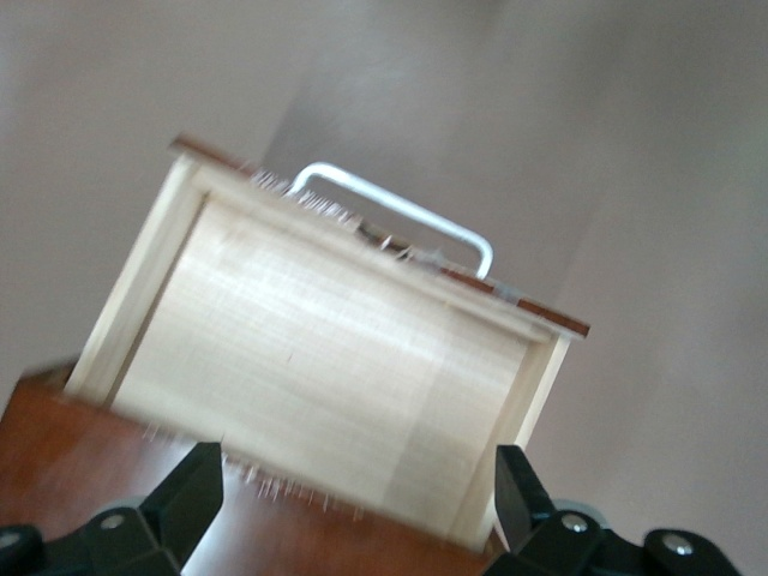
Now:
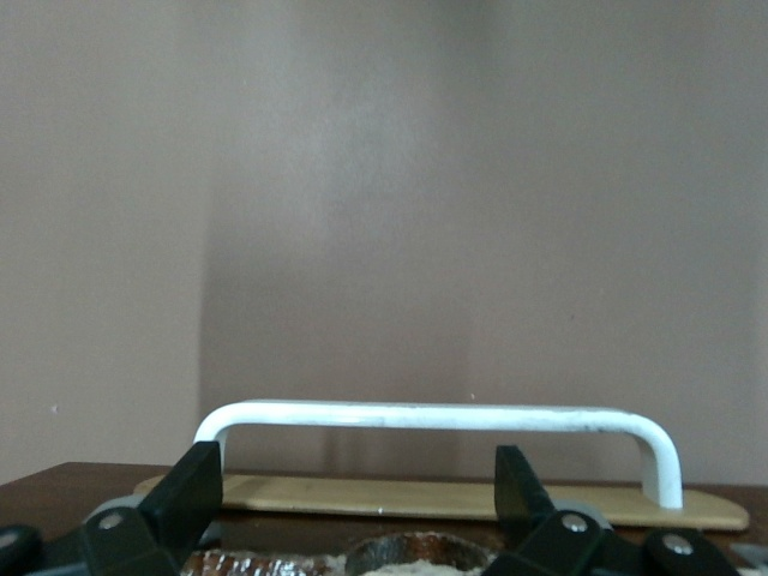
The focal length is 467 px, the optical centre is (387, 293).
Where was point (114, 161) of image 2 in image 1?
[243, 37]
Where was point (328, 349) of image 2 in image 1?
[327, 199]
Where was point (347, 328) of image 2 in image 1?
[342, 191]
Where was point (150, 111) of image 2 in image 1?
[277, 17]
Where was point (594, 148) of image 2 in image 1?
[513, 150]
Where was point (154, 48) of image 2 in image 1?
out of view
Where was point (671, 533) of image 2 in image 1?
on the gripper
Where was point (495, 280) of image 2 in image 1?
[433, 198]
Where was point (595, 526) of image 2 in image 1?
on the gripper
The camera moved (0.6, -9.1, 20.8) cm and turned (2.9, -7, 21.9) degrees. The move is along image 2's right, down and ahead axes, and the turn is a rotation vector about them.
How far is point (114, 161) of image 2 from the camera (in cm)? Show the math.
In image 1: (243, 37)
Lens distortion: small
With the camera's turn undone = (243, 37) rotated by (-2.9, 7, -21.9) degrees = (230, 132)
Shift in x = 230 - 114 = 116 px
Pixels from centre = 230 - 387 = -157 px
Depth = (focal length × move right - pixels from centre × move ahead) / shift = (467 × 0.6 - (-157) × 20.8) / 116 = (280.2 - (-3265.6)) / 116 = 3545.8 / 116 = 30.6 cm
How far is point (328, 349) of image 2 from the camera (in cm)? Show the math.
In image 1: (327, 199)
Lens distortion: small
With the camera's turn undone = (327, 199) rotated by (-2.9, 7, -21.9) degrees = (358, 242)
Shift in y = 242 - 349 = -107 px
Pixels from centre = 242 - 293 = -51 px
Depth = (focal length × move down - pixels from centre × move ahead) / shift = (467 × (-9.1) - (-51) × 20.8) / (-107) = (-4249.7 - (-1060.8)) / (-107) = -3188.9 / (-107) = 29.8 cm
